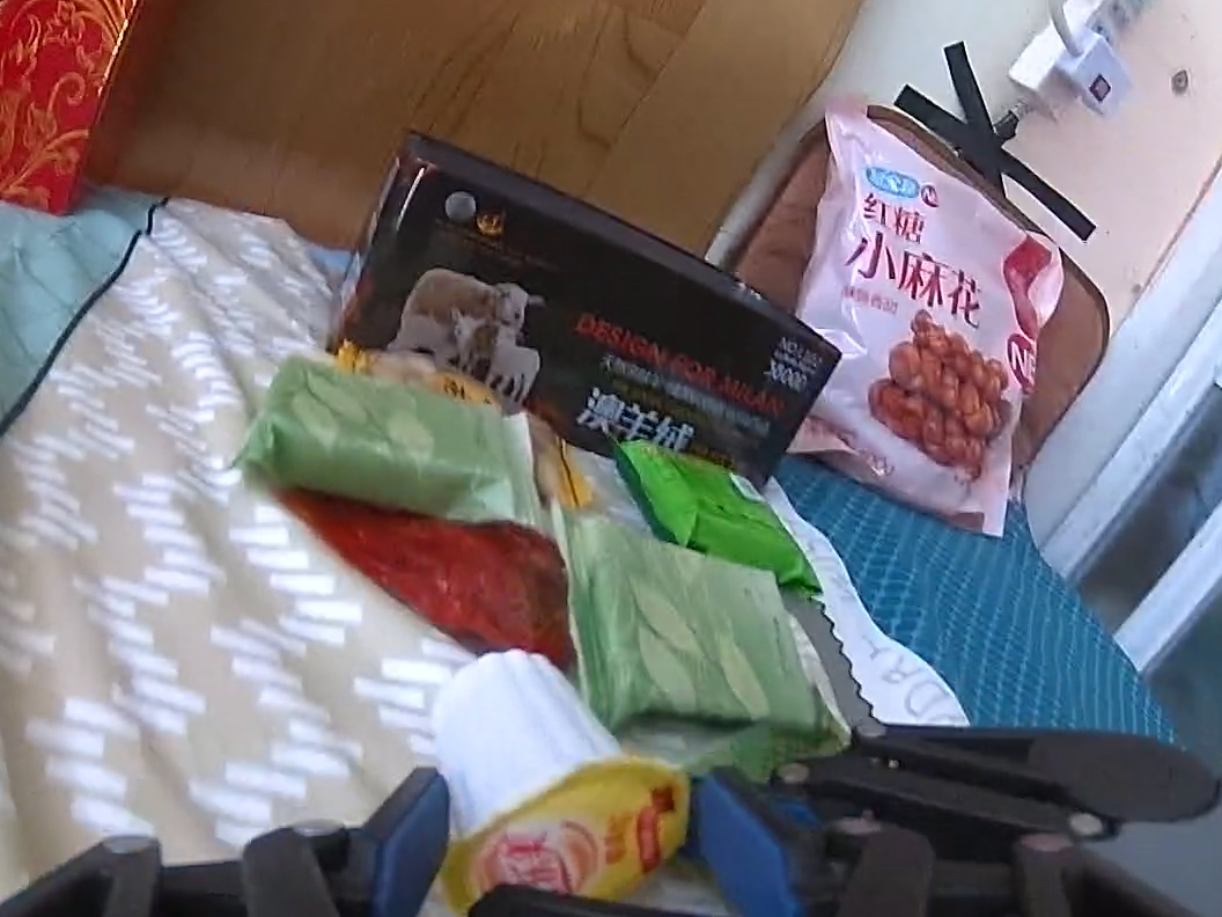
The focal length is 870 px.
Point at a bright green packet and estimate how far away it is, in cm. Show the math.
Pixel: (706, 510)
Edge pixels: (619, 474), (800, 548)
Size in pixels = √((800 − 619)² + (548 − 474)²) = 196 px
True size ≈ 7.4 cm
Distance = focal length × true size / size in pixels = 870 × 7.4 / 196 = 32.8 cm
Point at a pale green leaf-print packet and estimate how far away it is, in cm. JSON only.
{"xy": [694, 637], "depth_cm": 22.4}
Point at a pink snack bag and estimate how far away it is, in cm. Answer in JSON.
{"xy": [926, 313], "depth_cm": 46.4}
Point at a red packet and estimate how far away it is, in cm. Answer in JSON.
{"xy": [451, 567], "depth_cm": 21.8}
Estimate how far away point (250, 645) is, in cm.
17.4
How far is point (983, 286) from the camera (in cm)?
47.9
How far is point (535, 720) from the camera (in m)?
0.149
